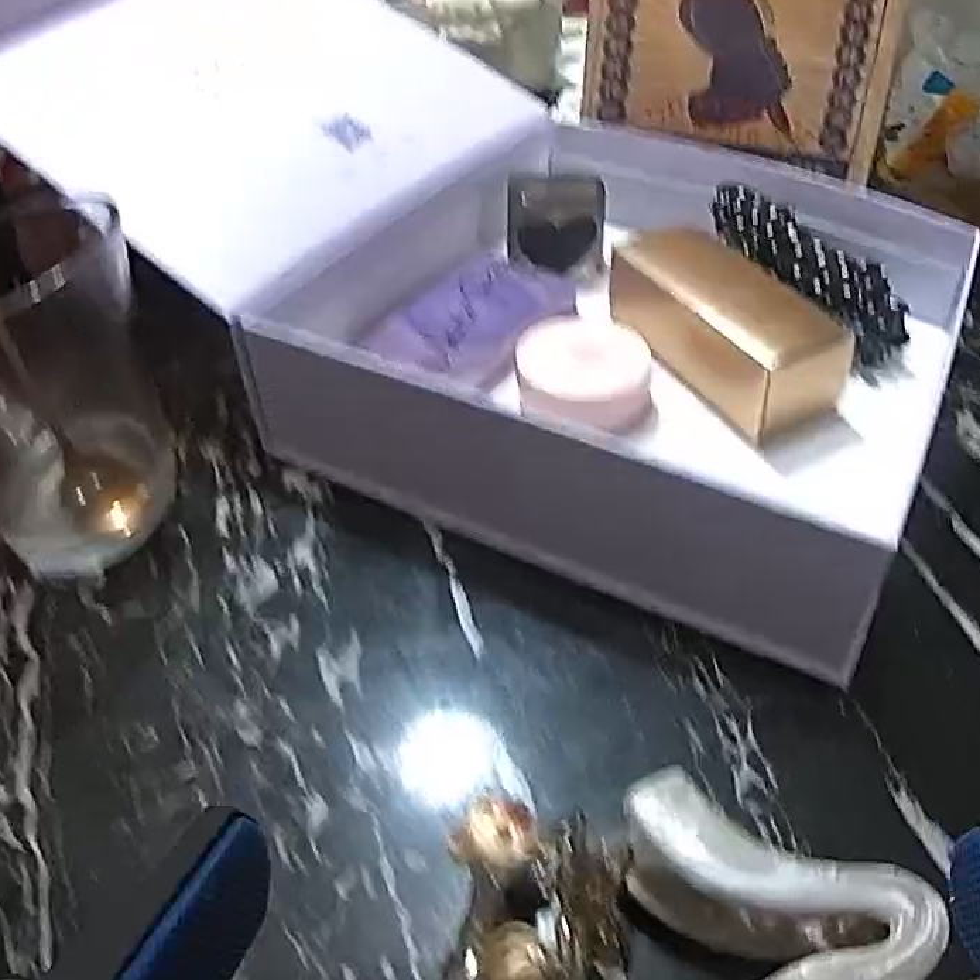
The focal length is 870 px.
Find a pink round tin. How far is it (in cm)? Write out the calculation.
Position in the image: (586, 369)
Opposite edges: (515, 373), (652, 378)
Span in pixels = √((652 − 515)² + (378 − 373)²) = 137 px
True span ≈ 4.9 cm
Depth = focal length × true span / span in pixels = 870 × 4.9 / 137 = 31.1 cm
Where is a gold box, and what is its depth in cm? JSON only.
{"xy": [727, 328], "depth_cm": 30.1}
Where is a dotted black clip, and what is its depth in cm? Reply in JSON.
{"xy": [812, 270], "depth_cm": 33.9}
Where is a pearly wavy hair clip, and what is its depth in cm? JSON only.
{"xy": [903, 924], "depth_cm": 16.9}
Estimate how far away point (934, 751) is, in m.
0.239
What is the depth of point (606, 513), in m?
0.250
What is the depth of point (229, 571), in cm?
27.0
